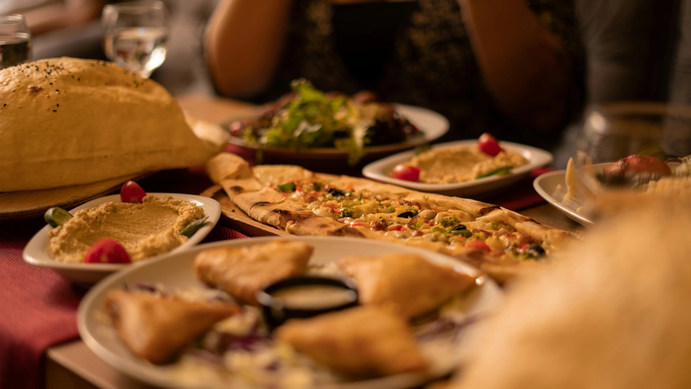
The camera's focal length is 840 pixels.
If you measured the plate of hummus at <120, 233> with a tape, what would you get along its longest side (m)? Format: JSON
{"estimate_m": 0.158}

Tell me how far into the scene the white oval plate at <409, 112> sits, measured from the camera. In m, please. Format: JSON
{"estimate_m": 1.132}

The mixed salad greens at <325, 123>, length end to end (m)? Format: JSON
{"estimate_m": 0.218}

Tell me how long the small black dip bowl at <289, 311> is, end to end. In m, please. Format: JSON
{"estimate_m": 0.059}

